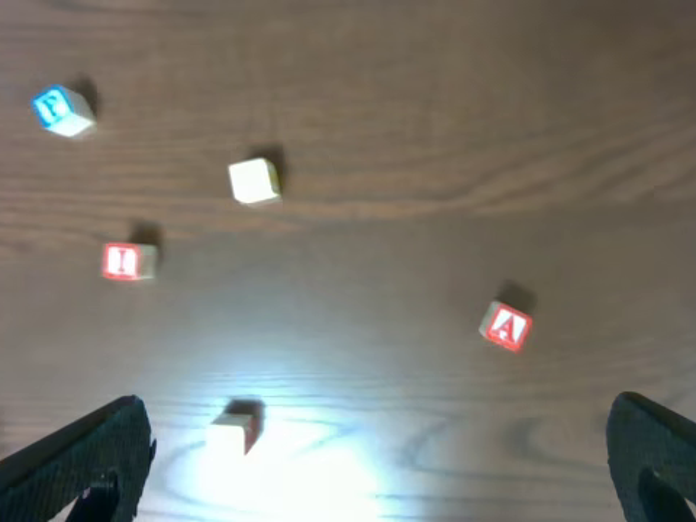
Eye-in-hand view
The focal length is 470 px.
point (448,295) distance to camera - 0.408 m
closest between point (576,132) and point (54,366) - point (576,132)
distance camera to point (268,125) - 0.426 m
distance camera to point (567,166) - 0.393 m
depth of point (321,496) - 0.427 m
